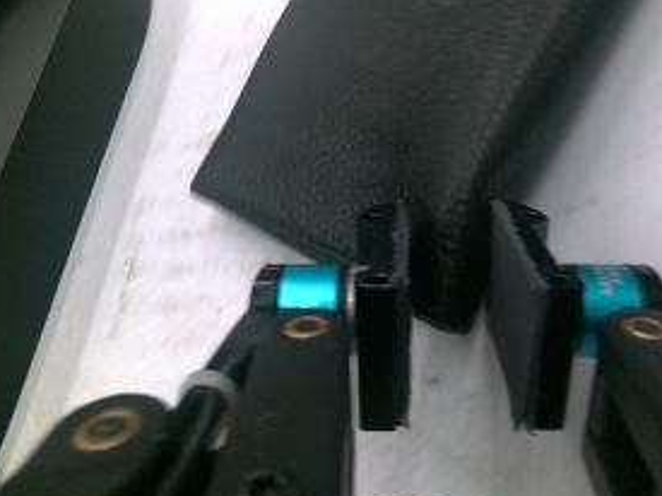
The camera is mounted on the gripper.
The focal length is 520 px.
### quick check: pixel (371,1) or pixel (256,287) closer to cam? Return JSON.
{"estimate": "pixel (256,287)"}

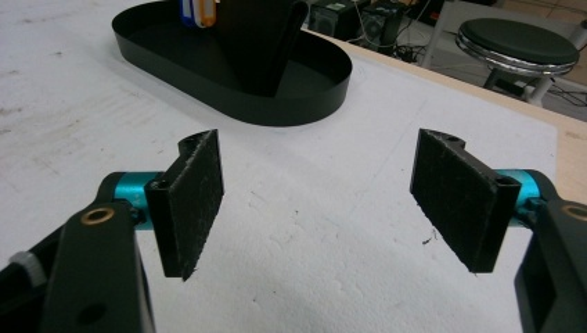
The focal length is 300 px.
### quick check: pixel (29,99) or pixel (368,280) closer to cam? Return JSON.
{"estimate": "pixel (368,280)"}

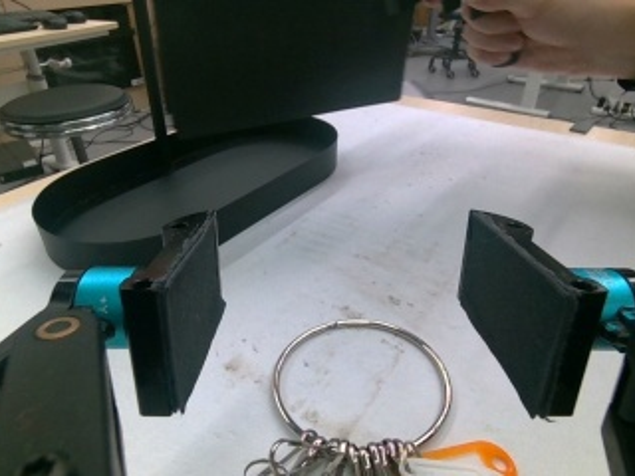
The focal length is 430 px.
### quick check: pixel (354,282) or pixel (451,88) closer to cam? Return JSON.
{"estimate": "pixel (354,282)"}

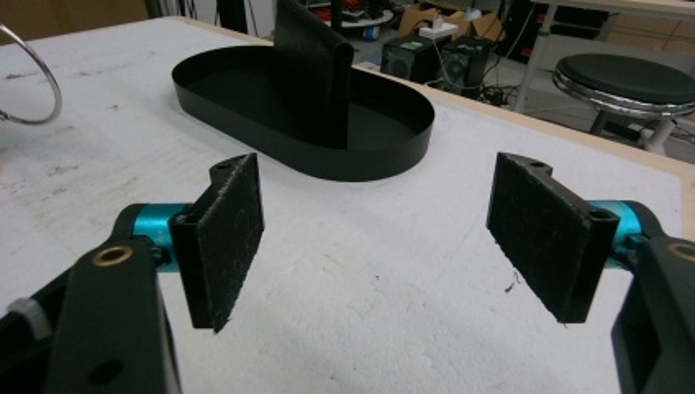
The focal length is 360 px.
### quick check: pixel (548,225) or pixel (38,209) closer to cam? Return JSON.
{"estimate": "pixel (548,225)"}

